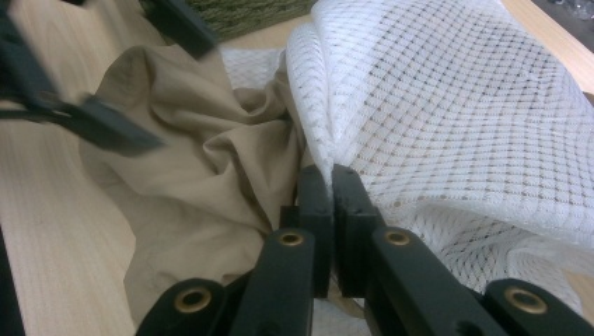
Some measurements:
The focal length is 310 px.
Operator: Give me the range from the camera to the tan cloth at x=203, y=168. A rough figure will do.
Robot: 8in
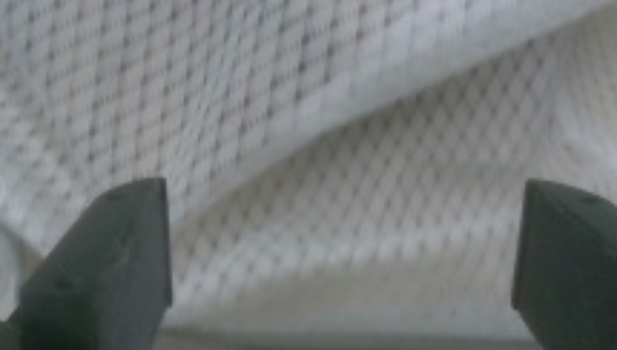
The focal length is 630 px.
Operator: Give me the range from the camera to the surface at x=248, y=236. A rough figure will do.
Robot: 7in
